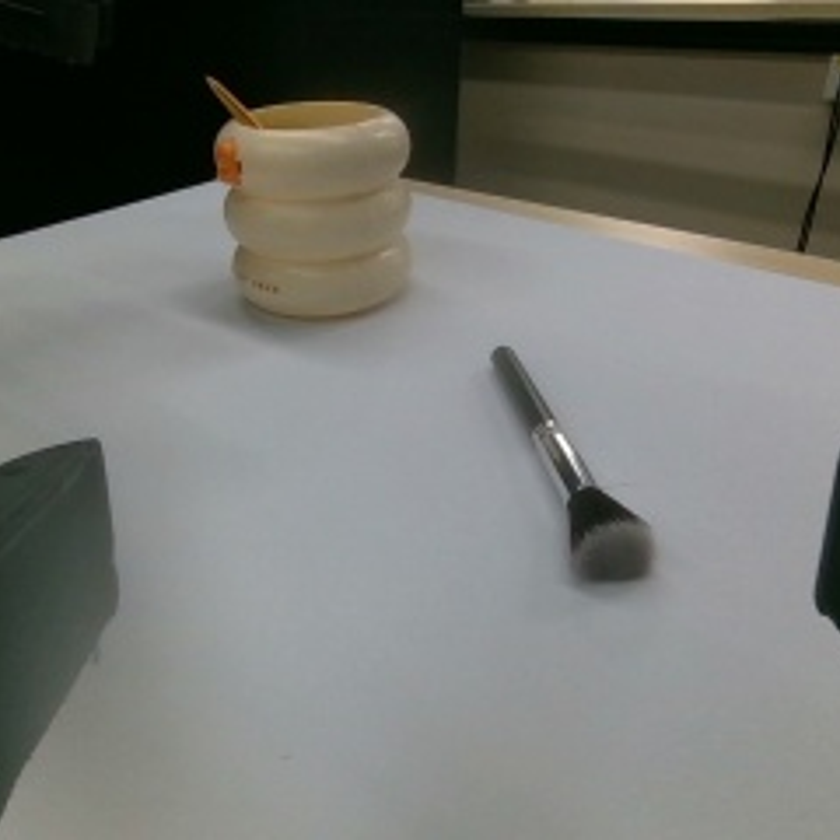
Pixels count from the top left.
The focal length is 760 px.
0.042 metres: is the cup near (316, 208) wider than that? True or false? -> true
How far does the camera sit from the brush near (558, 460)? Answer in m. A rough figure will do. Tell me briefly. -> The depth is 0.28 metres.
